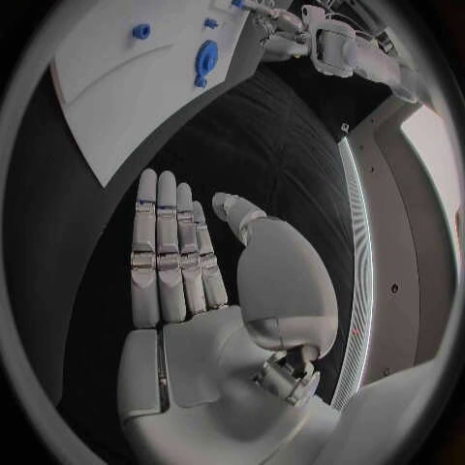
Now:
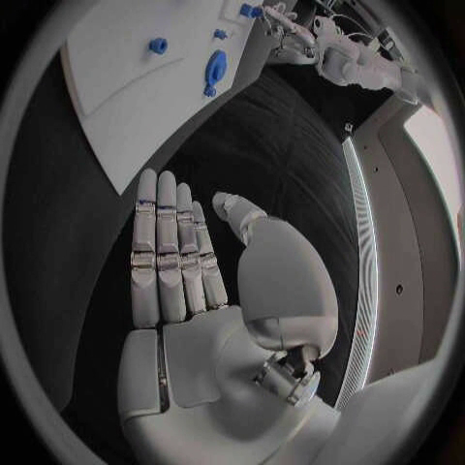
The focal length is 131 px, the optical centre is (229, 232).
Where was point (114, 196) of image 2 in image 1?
[99, 188]
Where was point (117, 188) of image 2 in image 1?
[101, 180]
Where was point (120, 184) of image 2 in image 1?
[104, 175]
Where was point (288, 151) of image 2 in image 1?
[283, 149]
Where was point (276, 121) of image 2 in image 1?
[272, 119]
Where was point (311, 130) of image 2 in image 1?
[307, 129]
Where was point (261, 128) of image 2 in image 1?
[256, 125]
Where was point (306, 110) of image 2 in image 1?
[303, 110]
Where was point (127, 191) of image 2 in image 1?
[112, 182]
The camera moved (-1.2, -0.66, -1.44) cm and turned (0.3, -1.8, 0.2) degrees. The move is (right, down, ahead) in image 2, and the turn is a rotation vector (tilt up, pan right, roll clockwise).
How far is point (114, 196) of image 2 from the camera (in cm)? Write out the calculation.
Same point in image 1: (99, 188)
Lens distortion: too large to triangulate
Depth ≈ 15.0 cm
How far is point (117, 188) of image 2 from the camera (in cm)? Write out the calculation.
Same point in image 1: (101, 180)
Lens distortion: too large to triangulate
Depth ≈ 14.2 cm
